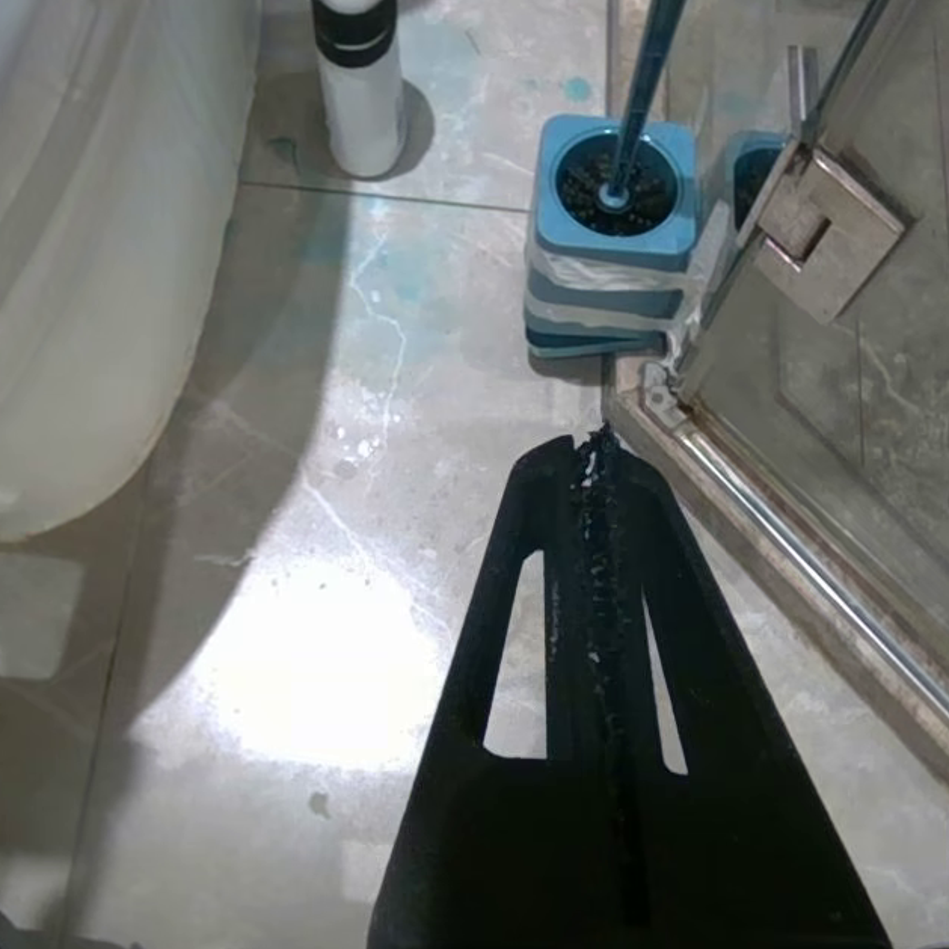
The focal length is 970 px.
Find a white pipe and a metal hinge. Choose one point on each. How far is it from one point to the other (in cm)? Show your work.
White pipe: at (356, 65), depth ≈ 67.7 cm
Metal hinge: at (824, 225), depth ≈ 45.5 cm
Gap in the image plane ≈ 31.0 cm
Depth gap = 67.7 - 45.5 = 22.2 cm
Straight-line distance = √(gap in the image plane² + depth gap²) = √(31.0² + 22.2²) = 38.1 cm
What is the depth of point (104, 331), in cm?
50.6
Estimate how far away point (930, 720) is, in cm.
65.7
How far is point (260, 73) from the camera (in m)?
0.834
